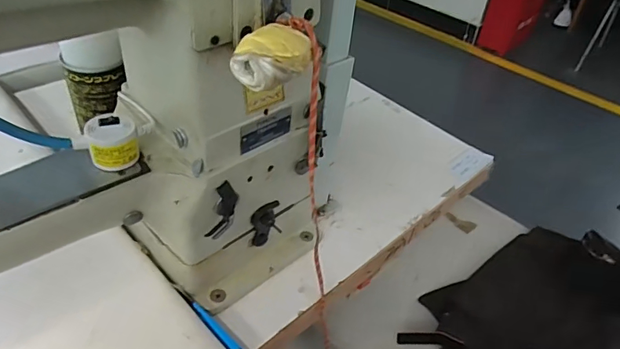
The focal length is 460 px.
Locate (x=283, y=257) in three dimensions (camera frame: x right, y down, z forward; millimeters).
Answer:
(-29, 89, 497)

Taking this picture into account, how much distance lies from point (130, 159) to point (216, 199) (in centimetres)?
7.3

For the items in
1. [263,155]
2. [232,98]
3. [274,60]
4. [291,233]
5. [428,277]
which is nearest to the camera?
[274,60]

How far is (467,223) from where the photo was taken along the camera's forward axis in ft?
2.85

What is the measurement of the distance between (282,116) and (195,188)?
0.10 m

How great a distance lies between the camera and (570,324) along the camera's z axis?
609 mm

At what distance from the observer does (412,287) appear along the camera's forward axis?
75.1 centimetres

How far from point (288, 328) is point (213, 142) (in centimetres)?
20.5

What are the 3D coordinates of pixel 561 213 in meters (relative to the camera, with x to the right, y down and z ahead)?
(1.341, 0.205, 2.444)

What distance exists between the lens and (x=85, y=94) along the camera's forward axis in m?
0.48

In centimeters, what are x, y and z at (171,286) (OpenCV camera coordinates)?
(-13.2, 10.7, 43.9)

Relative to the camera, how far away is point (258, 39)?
270 mm

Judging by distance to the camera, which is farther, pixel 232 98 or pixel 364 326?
pixel 364 326

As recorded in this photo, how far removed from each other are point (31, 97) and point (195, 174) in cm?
49.3

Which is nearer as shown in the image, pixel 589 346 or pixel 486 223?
pixel 589 346

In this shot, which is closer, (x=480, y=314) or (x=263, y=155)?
(x=263, y=155)

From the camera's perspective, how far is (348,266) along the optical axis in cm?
50.3

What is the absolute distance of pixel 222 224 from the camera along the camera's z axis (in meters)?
0.39

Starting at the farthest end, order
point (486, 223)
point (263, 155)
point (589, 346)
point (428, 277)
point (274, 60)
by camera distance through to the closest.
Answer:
point (486, 223) > point (428, 277) > point (589, 346) > point (263, 155) > point (274, 60)

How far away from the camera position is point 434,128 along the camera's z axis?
73.5cm

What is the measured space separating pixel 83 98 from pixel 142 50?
0.549ft

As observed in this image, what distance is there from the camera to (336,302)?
689mm

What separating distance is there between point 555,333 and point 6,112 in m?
0.77
